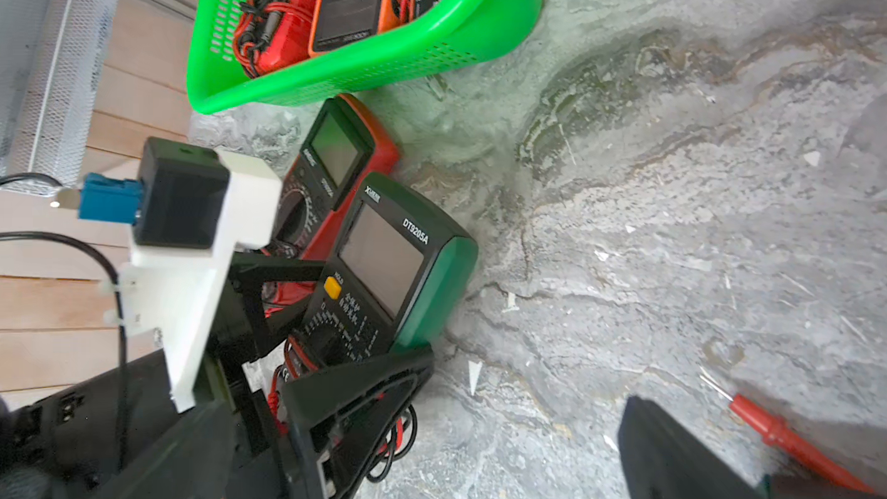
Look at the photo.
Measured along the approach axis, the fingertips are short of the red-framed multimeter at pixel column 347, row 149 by 252 millimetres.
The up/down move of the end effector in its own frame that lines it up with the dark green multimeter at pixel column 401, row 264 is 40 millimetres down.
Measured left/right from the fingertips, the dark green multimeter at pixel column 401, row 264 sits 16 millimetres left.
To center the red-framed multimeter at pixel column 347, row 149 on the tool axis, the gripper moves 68 millimetres left and 38 millimetres down.
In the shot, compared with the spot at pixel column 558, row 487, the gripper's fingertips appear higher.
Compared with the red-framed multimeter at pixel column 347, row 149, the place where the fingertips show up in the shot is lower.
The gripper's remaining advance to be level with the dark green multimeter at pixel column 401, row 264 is 113 millimetres.
